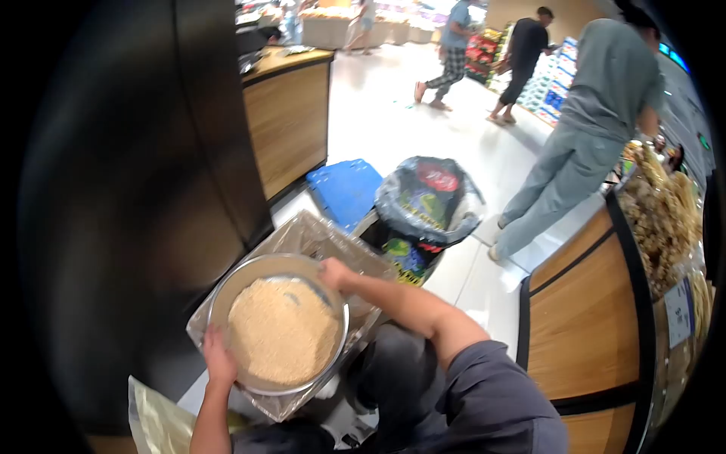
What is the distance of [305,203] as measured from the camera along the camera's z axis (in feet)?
3.922

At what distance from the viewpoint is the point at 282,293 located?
62.3cm

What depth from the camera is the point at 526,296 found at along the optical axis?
3.280 ft

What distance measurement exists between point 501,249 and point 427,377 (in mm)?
975

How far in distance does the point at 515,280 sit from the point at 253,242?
48.43 inches

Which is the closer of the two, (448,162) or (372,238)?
(448,162)

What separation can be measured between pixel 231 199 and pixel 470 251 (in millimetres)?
1110

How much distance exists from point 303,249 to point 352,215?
383mm

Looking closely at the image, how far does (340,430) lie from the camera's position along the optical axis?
1.886ft

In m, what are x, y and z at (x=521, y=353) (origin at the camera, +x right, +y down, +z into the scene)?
(0.747, 0.610, 0.817)

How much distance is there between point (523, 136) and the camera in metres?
2.533

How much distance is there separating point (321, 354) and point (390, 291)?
0.269 metres

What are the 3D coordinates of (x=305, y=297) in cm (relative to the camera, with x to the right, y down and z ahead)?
(-17.6, 19.7, 62.0)

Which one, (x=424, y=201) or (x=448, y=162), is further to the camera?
(x=424, y=201)

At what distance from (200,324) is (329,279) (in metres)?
0.393

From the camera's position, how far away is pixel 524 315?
3.073 ft

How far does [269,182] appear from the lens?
0.984 m

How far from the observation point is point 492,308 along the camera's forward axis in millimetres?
963

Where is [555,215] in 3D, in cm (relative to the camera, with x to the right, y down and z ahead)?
(84.3, -5.6, 78.3)

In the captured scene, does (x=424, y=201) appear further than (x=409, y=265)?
Yes

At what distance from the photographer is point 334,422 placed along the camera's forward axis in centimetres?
60.6
